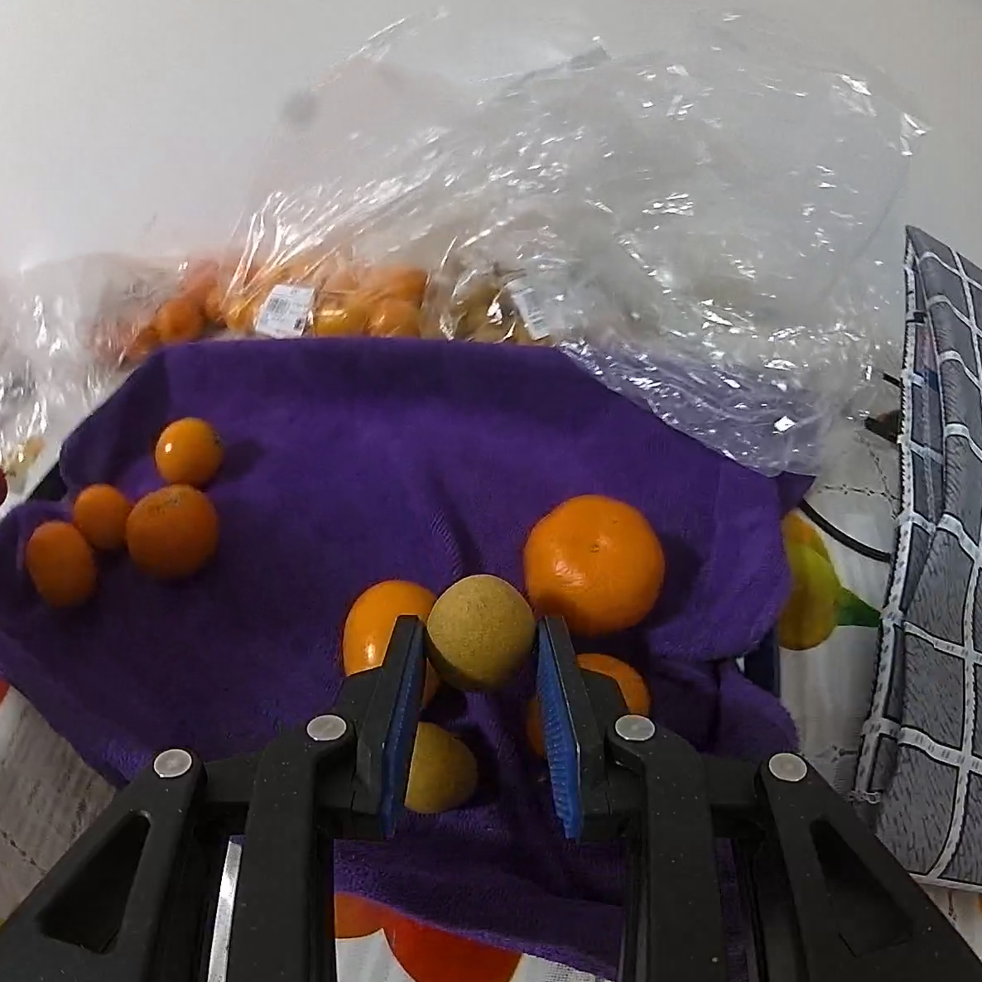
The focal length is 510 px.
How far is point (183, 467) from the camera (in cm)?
20.9
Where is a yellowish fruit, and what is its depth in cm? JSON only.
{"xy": [439, 767], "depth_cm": 11.5}
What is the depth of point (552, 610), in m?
0.145
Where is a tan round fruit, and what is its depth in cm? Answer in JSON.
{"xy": [480, 629], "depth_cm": 11.1}
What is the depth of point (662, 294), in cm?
20.9
